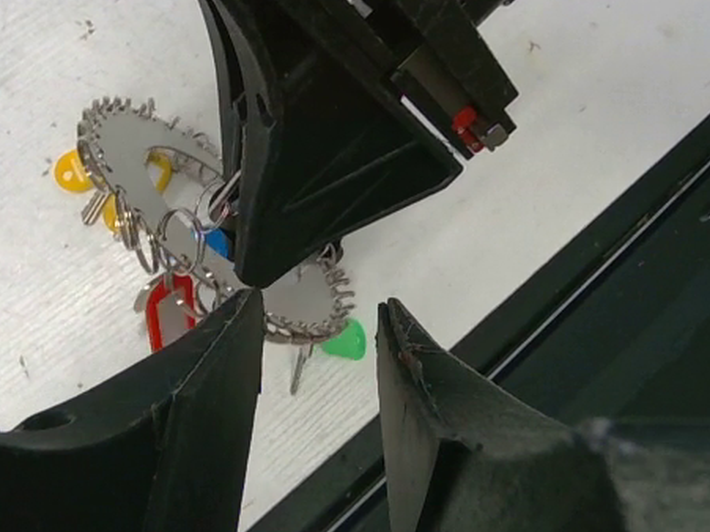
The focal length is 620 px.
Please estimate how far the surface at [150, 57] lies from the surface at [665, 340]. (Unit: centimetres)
34.8
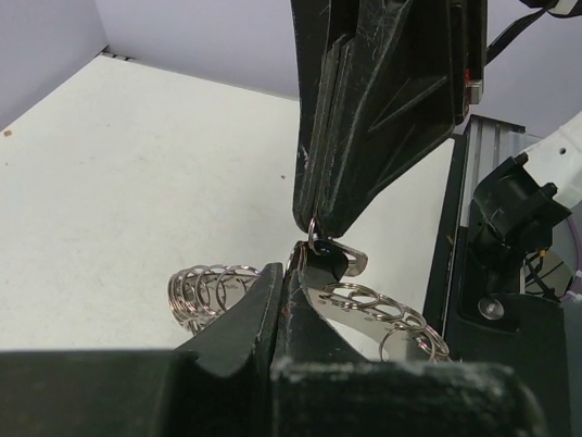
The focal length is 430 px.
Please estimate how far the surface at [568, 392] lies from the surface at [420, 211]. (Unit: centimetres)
27.9
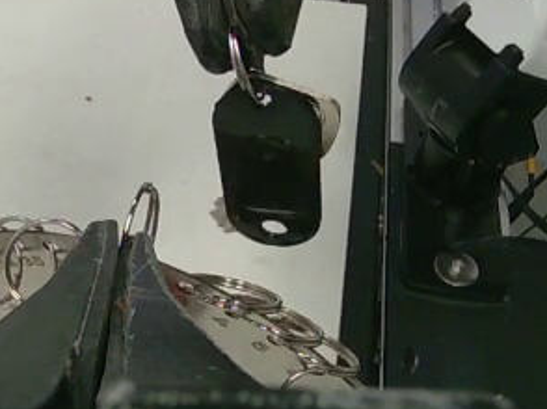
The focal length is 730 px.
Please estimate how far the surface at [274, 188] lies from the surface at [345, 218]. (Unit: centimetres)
42.0
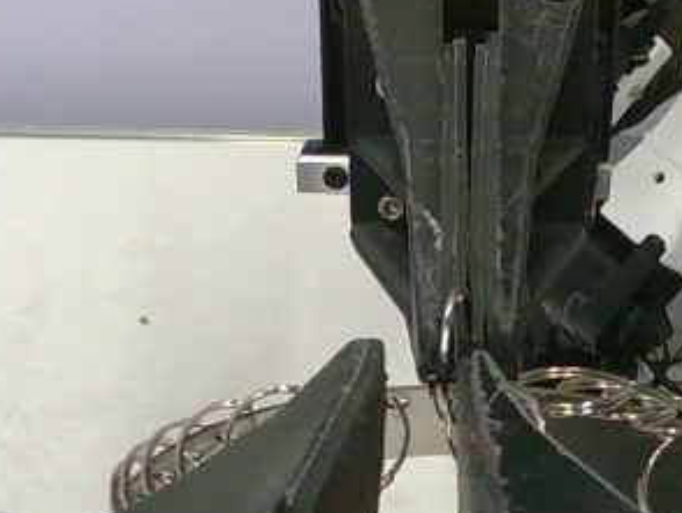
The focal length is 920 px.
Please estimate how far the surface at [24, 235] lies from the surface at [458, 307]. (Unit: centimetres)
61.0
